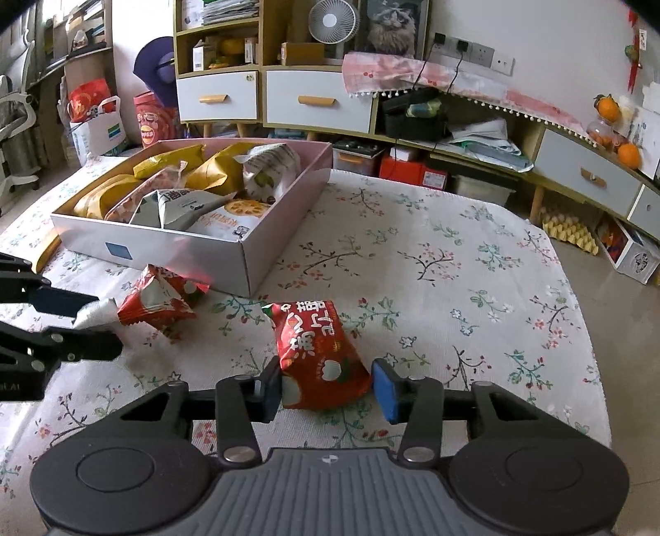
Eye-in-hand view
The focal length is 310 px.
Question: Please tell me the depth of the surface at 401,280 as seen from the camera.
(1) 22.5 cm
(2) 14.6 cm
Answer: (1)

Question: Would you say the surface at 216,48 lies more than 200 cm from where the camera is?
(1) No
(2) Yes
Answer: (1)

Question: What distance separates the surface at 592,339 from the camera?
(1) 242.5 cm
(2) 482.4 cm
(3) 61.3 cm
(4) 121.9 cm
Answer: (3)

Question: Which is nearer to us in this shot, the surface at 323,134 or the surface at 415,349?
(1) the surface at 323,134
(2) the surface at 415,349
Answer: (2)

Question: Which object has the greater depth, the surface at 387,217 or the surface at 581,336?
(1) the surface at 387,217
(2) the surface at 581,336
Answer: (1)

